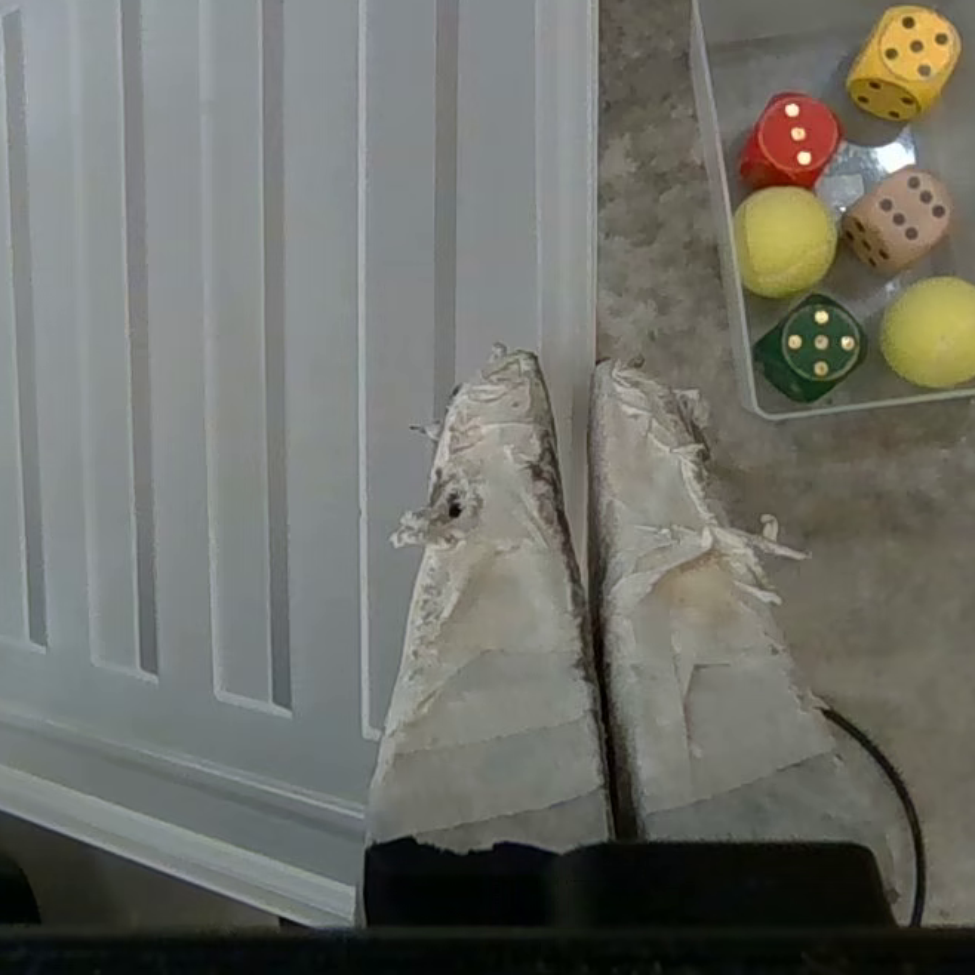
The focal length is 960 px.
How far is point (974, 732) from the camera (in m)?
0.606
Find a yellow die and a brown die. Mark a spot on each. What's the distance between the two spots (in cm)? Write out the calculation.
Yellow die: pixel (903, 64), depth ~ 57.0 cm
Brown die: pixel (895, 221), depth ~ 56.9 cm
Difference across the image ~ 9.5 cm
Depth difference = 57.0 - 56.9 = 0.1 cm
Distance = sqrt(difference across the image**2 + depth difference**2) = sqrt(9.5**2 + 0.1**2) = 9.5 cm
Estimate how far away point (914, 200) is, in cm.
56.7
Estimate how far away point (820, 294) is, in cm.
58.2
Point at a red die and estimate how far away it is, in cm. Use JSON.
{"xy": [790, 141], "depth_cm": 57.2}
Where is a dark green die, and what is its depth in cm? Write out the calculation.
Location: (812, 347)
Edges: (771, 386), (851, 314)
Span in pixels = sqrt((851 - 771)**2 + (386 - 314)**2) = 108 px
True span ~ 6.3 cm
Depth = focal length * true span / span in pixels = 960 * 6.3 / 108 = 56.0 cm
